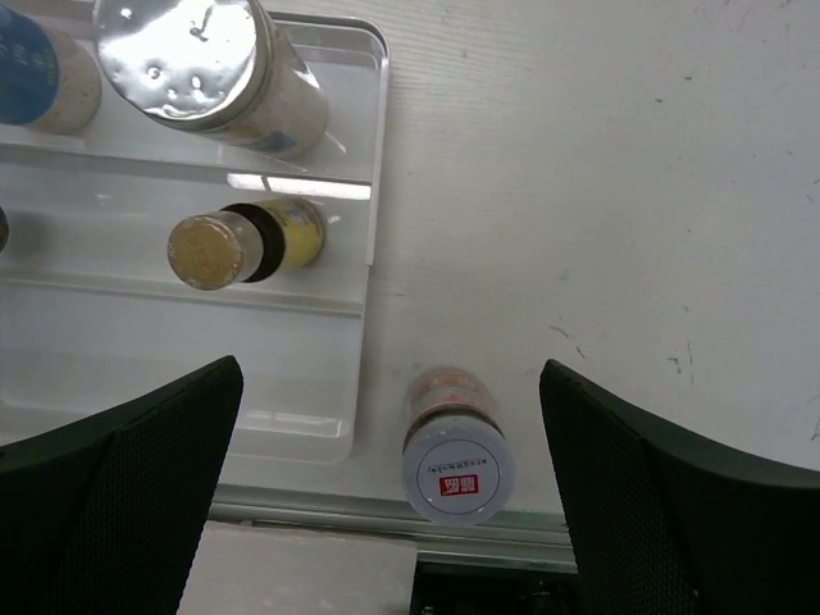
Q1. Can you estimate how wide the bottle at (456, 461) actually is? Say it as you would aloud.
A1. six centimetres

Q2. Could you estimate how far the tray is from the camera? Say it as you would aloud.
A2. thirty-four centimetres

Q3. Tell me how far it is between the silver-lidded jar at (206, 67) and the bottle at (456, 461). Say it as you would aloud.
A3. twenty-one centimetres

